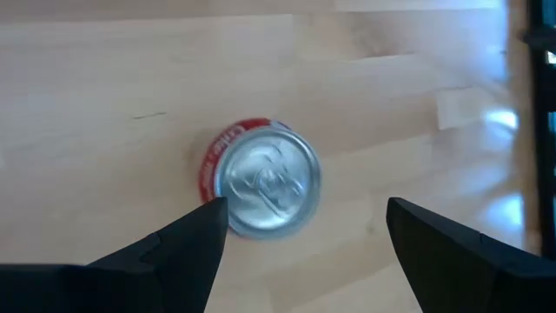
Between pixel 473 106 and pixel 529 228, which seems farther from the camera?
pixel 529 228

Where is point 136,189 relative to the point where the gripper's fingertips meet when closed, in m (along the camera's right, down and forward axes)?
(-0.128, 0.006, 0.119)

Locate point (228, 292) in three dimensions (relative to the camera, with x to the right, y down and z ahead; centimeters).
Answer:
(-4.9, 12.5, 26.3)

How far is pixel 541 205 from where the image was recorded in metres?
0.426

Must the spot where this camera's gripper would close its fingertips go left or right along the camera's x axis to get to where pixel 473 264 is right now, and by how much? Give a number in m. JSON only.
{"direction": "right", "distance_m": 0.034}

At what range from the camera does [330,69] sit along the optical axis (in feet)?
0.933

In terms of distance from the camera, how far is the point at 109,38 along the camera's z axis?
0.704ft

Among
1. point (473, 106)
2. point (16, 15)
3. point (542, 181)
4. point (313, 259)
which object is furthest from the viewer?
point (542, 181)

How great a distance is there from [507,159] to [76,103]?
0.515 m

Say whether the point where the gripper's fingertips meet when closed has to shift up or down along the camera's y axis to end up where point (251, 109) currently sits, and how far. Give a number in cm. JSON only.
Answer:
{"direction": "up", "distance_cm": 6.5}

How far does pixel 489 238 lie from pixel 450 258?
0.011 m

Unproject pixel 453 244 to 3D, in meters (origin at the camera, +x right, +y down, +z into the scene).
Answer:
(0.043, 0.021, 0.070)

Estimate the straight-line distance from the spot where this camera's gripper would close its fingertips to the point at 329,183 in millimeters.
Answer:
188

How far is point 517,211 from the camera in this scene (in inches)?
16.26

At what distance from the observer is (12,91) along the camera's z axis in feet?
0.644

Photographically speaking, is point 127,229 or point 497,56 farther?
point 497,56

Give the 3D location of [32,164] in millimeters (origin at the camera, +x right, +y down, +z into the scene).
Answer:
(-182, 4, 203)

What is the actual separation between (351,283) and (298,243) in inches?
3.36

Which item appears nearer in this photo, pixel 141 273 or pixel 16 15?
pixel 141 273

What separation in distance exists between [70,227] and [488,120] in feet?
1.585

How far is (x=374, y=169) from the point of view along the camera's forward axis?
0.313 m

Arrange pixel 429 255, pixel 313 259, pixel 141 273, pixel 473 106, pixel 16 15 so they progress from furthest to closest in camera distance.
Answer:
pixel 473 106 > pixel 313 259 > pixel 16 15 > pixel 429 255 > pixel 141 273

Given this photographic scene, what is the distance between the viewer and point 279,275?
0.280m

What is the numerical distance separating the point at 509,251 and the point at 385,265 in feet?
0.960

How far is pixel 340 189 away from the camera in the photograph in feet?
0.980

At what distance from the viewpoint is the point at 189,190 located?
0.244 m

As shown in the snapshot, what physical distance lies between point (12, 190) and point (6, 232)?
30 mm
